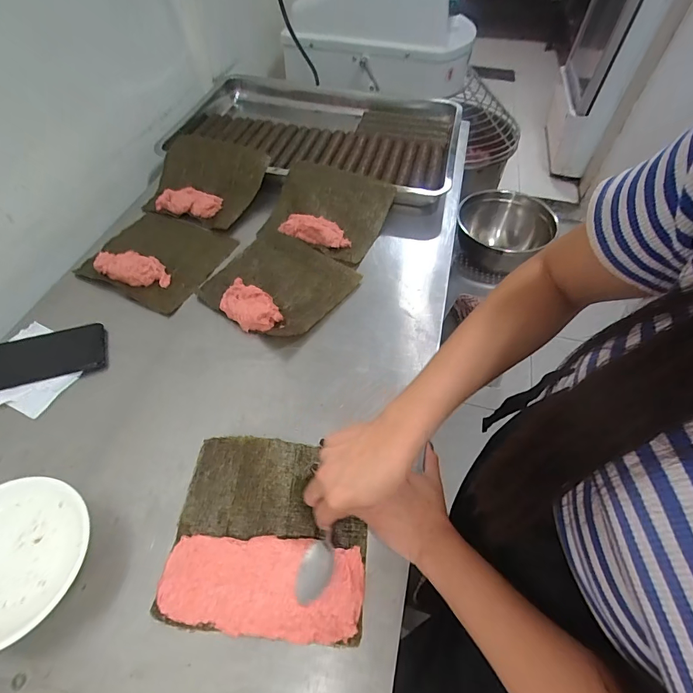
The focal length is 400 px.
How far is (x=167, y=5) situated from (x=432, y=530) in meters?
1.103

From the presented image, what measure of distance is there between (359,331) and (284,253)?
203 mm

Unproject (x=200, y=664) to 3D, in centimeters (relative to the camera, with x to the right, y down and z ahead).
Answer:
(-12.9, 28.0, 35.0)

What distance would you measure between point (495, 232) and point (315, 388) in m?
0.912

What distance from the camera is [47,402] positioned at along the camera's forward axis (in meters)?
0.499

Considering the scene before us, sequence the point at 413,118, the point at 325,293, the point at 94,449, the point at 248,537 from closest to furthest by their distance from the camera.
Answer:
the point at 248,537 < the point at 94,449 < the point at 325,293 < the point at 413,118

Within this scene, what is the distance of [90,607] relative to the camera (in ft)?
1.235

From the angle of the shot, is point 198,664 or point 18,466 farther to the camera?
point 18,466

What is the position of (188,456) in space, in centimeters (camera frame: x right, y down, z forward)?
(-18.6, 13.0, 46.6)

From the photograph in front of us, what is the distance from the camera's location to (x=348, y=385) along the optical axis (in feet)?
1.730

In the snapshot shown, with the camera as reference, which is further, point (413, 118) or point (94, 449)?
point (413, 118)

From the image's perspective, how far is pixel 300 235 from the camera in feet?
2.237

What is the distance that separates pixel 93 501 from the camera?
1.427ft

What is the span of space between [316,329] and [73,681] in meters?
0.433

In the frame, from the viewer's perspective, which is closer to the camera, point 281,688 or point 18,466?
point 281,688

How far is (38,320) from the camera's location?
1.876 feet

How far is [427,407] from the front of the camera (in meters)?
0.347

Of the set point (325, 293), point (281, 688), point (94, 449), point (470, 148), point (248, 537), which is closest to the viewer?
point (281, 688)

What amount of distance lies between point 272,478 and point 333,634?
156 millimetres

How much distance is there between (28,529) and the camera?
1.339ft

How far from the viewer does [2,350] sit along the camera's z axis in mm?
528

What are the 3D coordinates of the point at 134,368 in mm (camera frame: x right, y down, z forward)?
(-288, 30, 536)

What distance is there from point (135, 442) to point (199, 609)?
0.667 feet
